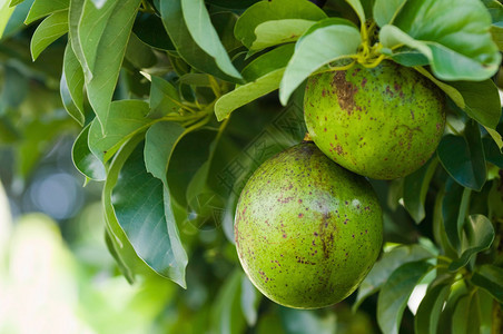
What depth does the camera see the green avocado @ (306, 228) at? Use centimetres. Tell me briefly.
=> It's 53.4 centimetres away.
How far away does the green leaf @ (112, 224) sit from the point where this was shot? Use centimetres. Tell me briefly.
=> Roughly 60.9 centimetres from the viewpoint.
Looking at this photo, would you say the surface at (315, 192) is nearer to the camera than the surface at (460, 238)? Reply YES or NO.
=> YES
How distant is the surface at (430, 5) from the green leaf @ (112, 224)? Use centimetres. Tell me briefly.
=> About 25.7 centimetres apart.
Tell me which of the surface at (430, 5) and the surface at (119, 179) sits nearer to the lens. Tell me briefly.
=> The nearer one is the surface at (430, 5).
